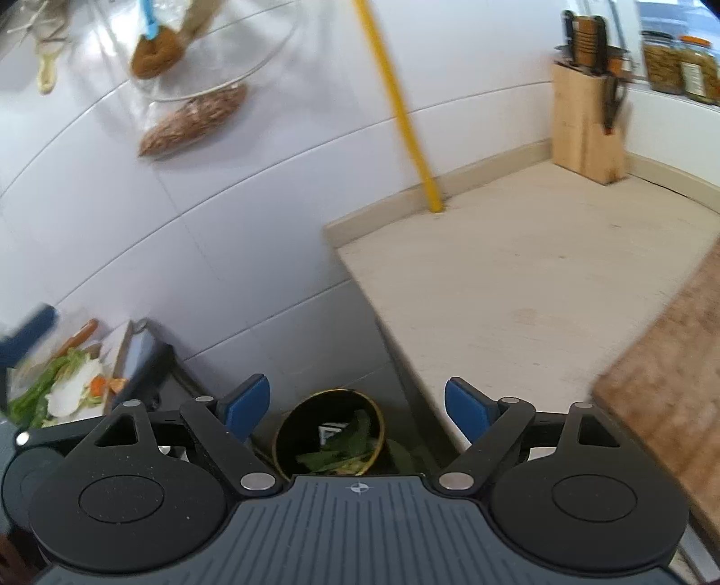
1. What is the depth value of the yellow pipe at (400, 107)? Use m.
0.474
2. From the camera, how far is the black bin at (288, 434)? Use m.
0.660
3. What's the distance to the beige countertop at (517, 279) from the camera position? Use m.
0.366
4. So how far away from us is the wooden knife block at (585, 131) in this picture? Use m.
0.431
